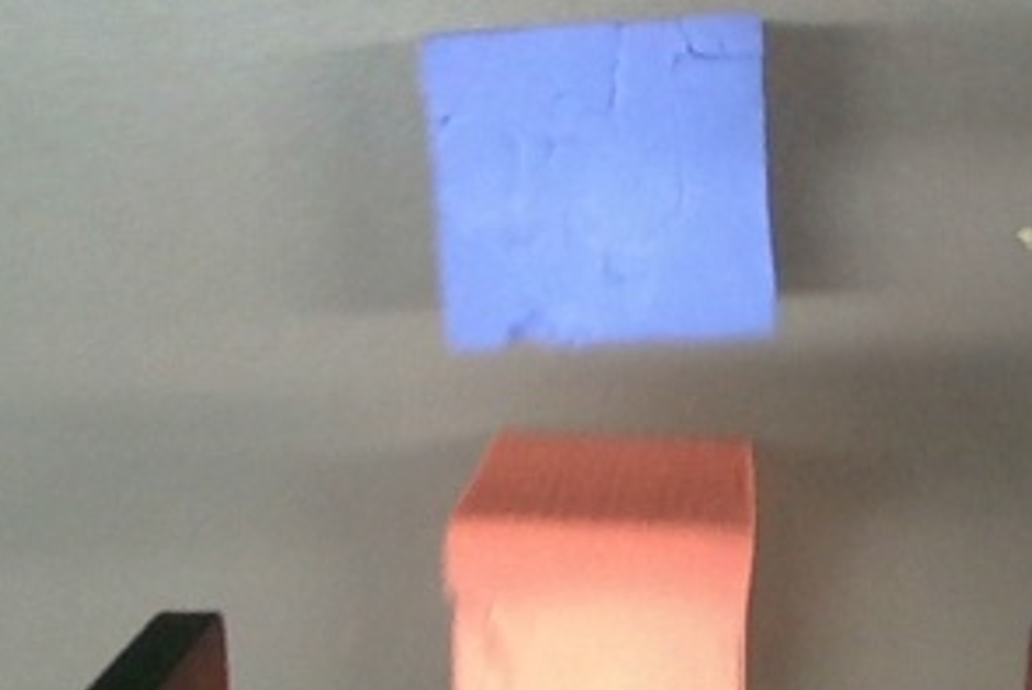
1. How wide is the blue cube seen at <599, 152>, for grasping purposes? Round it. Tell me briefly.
It's about 6 cm across.
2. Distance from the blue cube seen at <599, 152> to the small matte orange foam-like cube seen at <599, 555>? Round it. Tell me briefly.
I get 8 cm.
